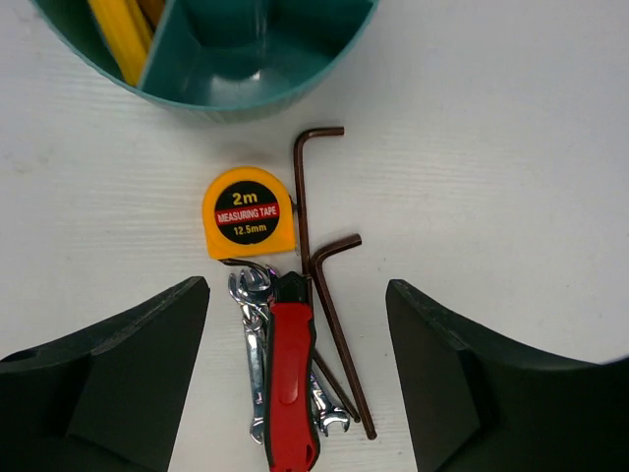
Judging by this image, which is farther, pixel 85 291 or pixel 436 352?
pixel 85 291

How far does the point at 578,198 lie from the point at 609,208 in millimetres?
30

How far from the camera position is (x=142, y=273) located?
0.26 meters

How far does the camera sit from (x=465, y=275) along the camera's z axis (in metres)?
0.29

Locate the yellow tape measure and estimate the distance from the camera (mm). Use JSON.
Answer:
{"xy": [248, 212], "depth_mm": 239}

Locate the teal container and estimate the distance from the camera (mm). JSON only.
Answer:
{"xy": [247, 93], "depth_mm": 244}

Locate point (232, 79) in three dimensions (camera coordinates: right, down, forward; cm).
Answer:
(-4.9, -10.2, 24.0)

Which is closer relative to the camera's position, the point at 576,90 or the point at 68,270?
the point at 68,270

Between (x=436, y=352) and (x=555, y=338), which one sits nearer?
(x=436, y=352)

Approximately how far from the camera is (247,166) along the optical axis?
0.24 metres

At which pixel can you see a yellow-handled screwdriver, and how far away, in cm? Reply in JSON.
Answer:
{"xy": [119, 33], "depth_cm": 15.7}

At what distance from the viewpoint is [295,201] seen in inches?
10.33

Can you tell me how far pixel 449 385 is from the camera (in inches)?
3.31

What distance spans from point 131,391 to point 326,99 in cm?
21.6

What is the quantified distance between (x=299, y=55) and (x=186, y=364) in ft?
0.62

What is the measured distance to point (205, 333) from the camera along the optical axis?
270mm

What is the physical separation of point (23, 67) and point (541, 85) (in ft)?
1.11

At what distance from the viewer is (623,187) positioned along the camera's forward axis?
29.5 cm

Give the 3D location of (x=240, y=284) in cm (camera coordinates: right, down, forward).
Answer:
(-4.8, 2.9, 26.4)

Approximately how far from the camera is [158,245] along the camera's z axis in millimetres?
254
